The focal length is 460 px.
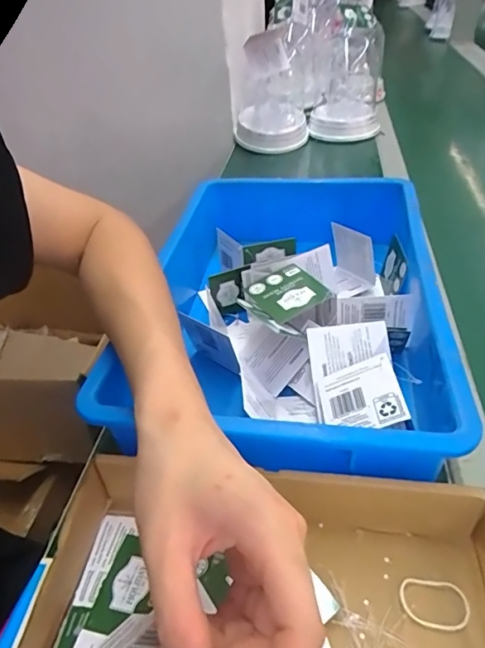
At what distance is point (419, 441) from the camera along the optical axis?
0.284m

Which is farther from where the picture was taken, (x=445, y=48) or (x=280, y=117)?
(x=445, y=48)

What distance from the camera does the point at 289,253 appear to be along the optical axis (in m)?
0.521

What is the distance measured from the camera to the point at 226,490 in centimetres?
20.9

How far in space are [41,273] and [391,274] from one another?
109.8cm

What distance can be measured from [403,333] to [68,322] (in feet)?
3.742

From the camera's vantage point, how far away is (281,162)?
3.105 ft

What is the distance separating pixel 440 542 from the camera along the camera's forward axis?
12.60 inches

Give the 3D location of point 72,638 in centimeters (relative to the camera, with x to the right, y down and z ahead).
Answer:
(-10.7, 19.7, 29.0)

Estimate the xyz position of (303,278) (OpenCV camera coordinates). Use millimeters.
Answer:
(60, -46, 459)

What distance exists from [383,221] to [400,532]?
0.387 meters

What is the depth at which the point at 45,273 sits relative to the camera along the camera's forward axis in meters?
1.328

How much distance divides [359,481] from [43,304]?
1.248 m

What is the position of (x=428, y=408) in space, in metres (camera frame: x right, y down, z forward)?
(0.150, 0.068, 0.373)

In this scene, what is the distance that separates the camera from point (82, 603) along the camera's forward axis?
1.004 ft

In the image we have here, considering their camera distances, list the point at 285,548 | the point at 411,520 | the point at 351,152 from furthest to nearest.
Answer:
the point at 351,152 → the point at 411,520 → the point at 285,548

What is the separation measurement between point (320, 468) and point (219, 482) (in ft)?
0.383

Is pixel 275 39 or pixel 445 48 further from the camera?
pixel 445 48

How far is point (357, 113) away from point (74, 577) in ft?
3.193

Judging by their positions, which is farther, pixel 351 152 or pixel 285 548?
pixel 351 152

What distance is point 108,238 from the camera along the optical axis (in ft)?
1.269

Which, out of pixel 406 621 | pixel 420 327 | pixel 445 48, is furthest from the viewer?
pixel 445 48

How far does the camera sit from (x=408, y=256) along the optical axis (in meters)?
0.487
